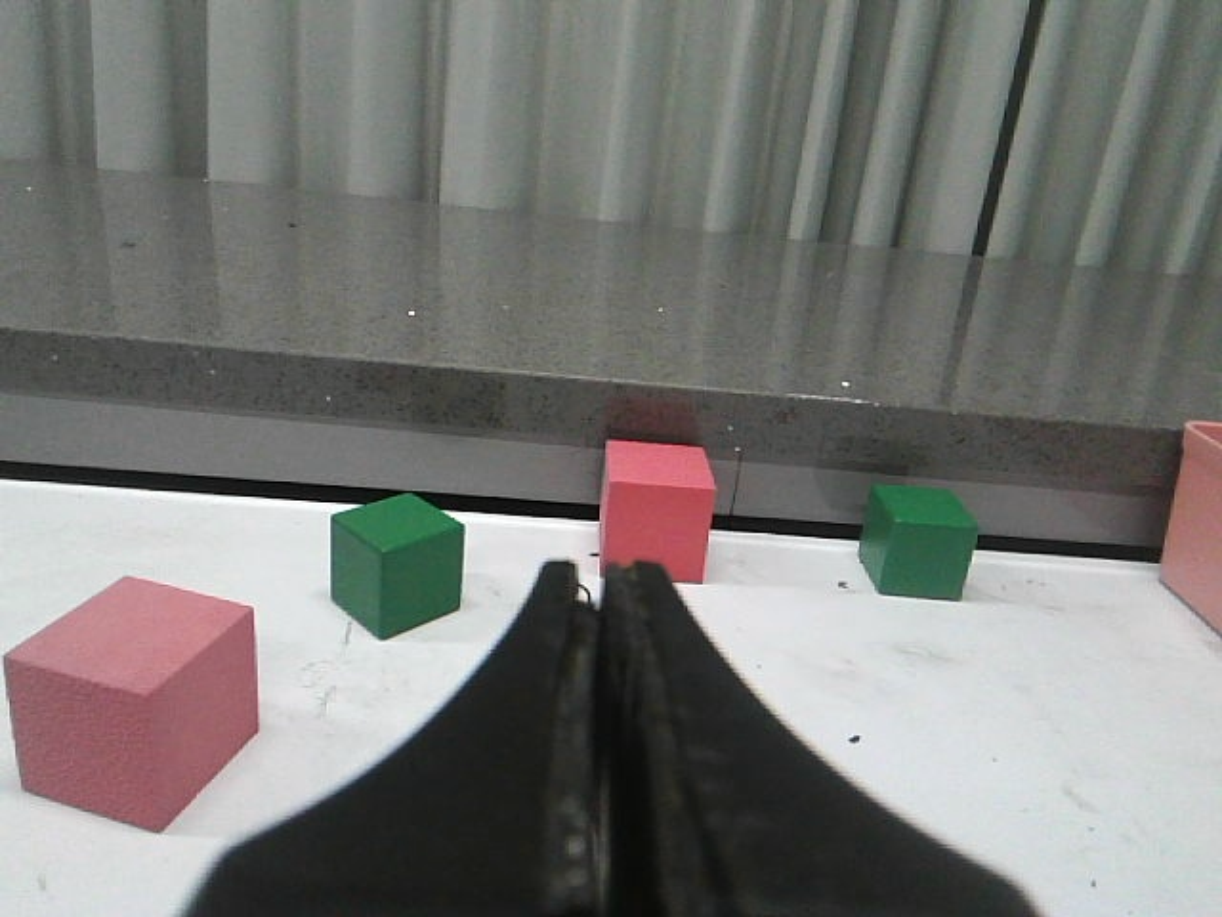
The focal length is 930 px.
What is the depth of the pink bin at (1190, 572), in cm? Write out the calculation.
Actual span ~ 10.7 cm
Opposite edges: (1191, 423), (1191, 606)
Span in the image = 606 - 423 = 183 px
Depth = focal length * actual span / span in the image = 930 * 10.7 / 183 = 54.4 cm
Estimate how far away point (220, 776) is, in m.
0.36
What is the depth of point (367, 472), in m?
0.58
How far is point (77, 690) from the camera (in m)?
0.32
